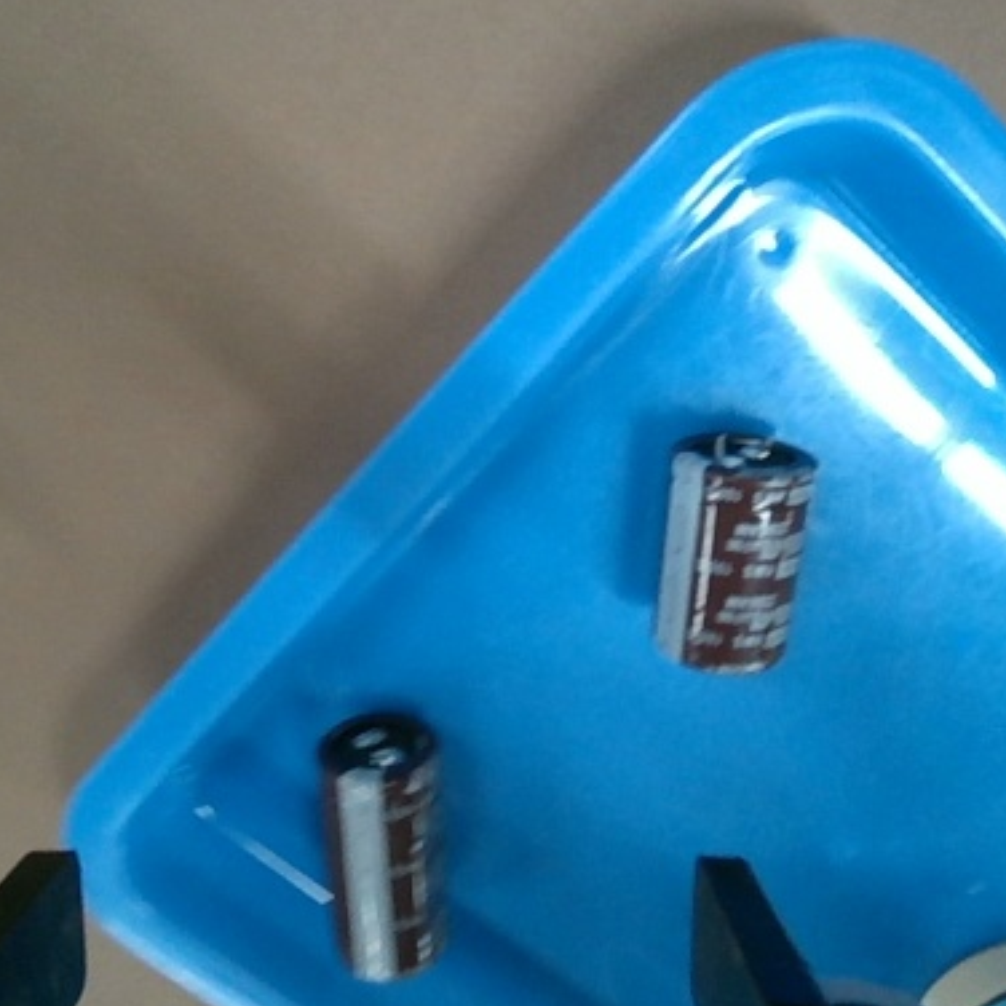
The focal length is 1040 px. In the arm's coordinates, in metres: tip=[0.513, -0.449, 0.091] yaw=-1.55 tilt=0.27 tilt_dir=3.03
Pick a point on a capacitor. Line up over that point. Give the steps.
Capacitor: pixel (381, 755)
Going straight down, the gripper lands at: (423, 639)
Offset right in the picture ≈ -0.009 m
Offset up in the picture ≈ -0.022 m
Picture right, in the arm's axes = (cos(yaw), sin(yaw)) = (cos(-1.55), sin(-1.55)) = (0.021, -1.000)
Picture up, in the arm's axes = (-sin(yaw), cos(yaw)) = (1.000, 0.021)
Move = offset right · picture right + offset up · picture up = -0.009 · (0.021, -1.000) + (-0.022) · (1.000, 0.021) = (-0.022, 0.009) m
New position = tip + move = (0.513, -0.449) + (-0.022, 0.009) = (0.491, -0.440) m
Length of the move = √((-0.022)² + 0.009²) = 0.024 m
Lined up already (within 0.02 m)? 0.024 ≥ 0.02, so no
